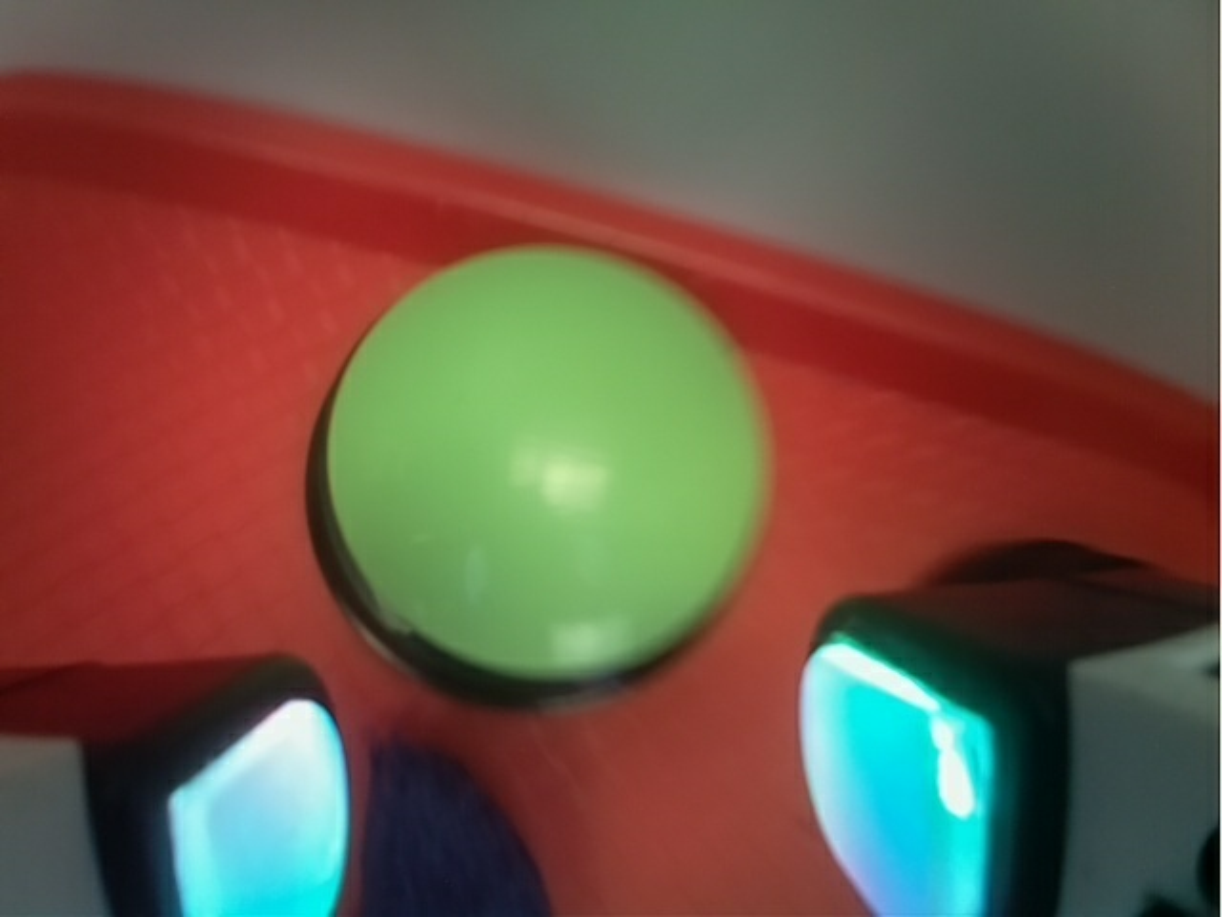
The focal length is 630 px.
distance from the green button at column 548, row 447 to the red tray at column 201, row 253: 10 cm
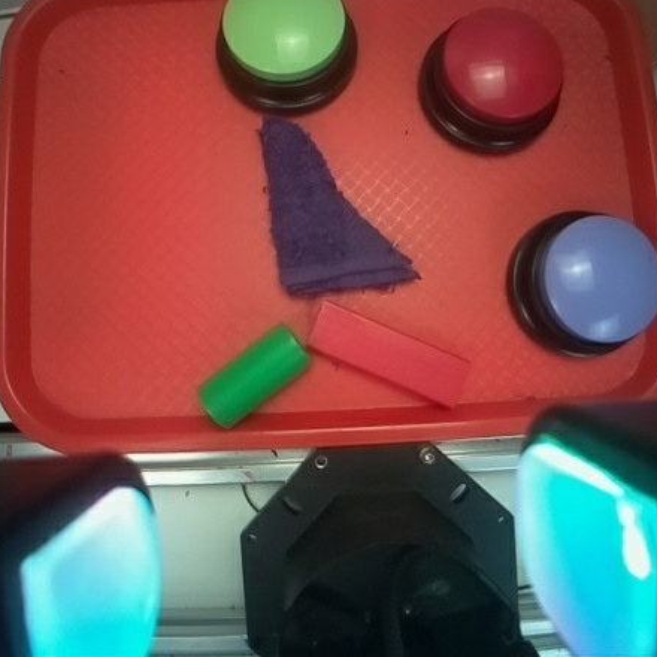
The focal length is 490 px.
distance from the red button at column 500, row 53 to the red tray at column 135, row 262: 24 cm
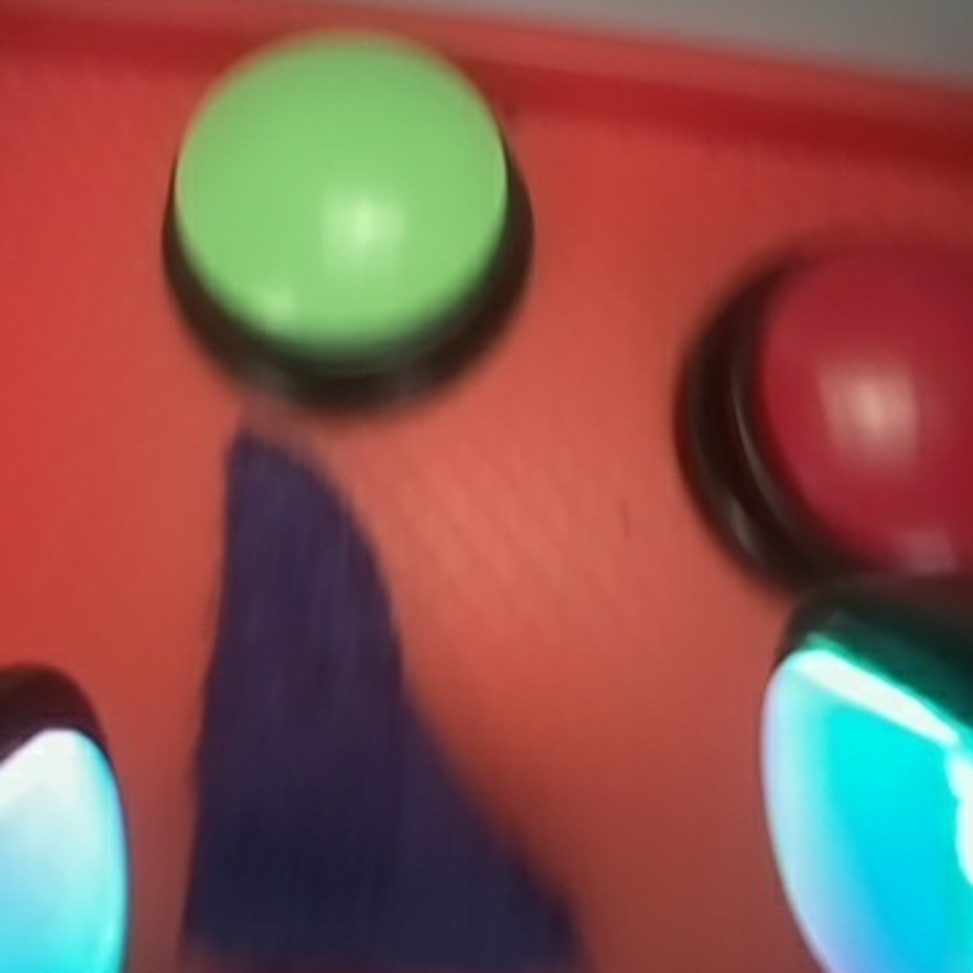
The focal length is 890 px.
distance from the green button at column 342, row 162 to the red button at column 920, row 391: 12 cm
